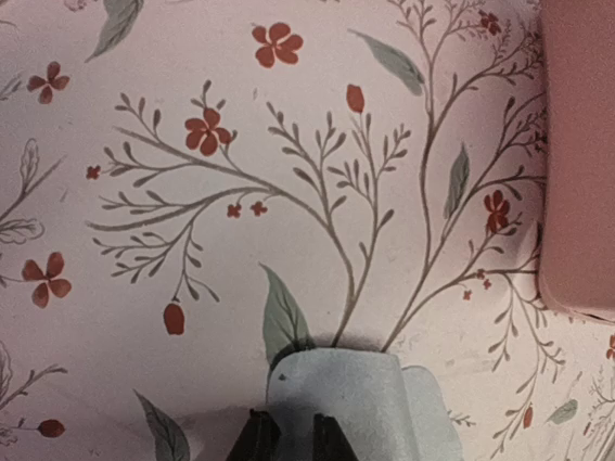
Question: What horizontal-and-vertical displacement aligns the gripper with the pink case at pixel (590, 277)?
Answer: Shift 0.089 metres to the right and 0.042 metres up.

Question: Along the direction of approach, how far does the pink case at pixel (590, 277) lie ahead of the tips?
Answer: The pink case at pixel (590, 277): 0.011 metres.

